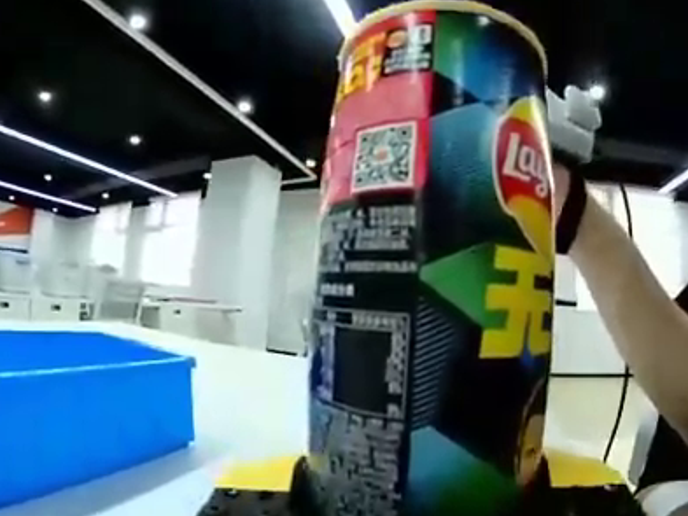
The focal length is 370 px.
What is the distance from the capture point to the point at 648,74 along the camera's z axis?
6.778 ft

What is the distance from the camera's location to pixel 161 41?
252.6cm

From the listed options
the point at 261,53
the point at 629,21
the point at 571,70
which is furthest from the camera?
the point at 261,53

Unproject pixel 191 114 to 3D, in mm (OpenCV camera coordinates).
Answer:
(-1839, -1648, 3841)

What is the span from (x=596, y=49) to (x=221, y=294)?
15.231 feet

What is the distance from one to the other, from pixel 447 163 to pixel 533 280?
0.030 metres

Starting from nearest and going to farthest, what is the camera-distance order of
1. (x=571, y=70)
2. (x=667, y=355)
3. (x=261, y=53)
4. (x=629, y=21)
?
1. (x=667, y=355)
2. (x=629, y=21)
3. (x=571, y=70)
4. (x=261, y=53)

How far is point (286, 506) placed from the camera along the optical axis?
7.1cm

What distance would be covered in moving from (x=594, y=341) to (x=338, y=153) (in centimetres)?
491.8

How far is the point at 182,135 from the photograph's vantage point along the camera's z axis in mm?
4298

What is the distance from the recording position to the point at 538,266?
2.74 inches

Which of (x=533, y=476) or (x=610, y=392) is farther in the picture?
(x=610, y=392)

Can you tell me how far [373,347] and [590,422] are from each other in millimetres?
3122

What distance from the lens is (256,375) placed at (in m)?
0.573

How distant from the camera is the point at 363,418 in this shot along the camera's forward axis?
68 mm

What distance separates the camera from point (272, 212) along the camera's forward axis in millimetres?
4918

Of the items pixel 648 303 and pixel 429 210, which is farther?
pixel 648 303

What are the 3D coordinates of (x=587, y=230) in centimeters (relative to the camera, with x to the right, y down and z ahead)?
(21.7, -2.9, 28.1)

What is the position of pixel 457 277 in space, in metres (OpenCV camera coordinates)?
(0.021, 0.003, 0.066)

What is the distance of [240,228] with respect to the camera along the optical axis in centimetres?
446.1

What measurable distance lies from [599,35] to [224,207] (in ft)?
14.597

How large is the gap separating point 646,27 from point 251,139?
14.173 feet
